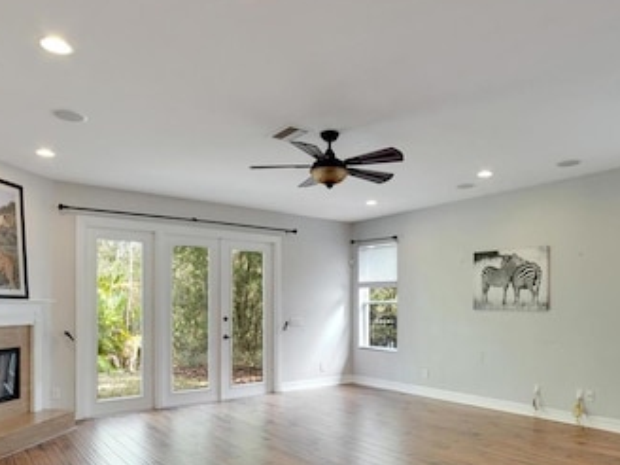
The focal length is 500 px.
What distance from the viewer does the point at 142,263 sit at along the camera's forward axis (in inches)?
249

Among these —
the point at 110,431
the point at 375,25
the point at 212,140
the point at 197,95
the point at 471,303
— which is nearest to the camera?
the point at 375,25

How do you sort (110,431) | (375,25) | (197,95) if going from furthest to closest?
(110,431) → (197,95) → (375,25)

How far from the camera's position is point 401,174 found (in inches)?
212

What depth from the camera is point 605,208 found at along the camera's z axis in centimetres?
516

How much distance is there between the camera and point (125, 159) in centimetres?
498

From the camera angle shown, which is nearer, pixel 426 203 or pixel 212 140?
pixel 212 140

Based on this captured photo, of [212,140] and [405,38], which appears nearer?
[405,38]

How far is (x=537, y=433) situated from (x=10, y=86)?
5353mm

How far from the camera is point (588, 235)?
208 inches

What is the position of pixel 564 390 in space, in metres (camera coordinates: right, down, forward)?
(2.87, 1.79, 5.26)

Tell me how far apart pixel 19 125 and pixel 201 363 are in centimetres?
370

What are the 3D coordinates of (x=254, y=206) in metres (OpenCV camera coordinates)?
(-0.77, -0.32, 7.23)

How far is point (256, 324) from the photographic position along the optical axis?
23.6 feet

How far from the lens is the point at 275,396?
6953 millimetres

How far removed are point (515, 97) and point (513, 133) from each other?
2.50 feet

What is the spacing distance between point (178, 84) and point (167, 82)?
67mm

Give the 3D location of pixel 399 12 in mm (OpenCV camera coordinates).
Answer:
(433, -1019, 2440)

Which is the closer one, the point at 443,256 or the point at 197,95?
the point at 197,95

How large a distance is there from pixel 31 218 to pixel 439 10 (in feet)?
15.9

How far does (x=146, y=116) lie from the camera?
12.6 feet

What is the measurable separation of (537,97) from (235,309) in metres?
4.87

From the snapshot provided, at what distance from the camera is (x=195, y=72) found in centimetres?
311
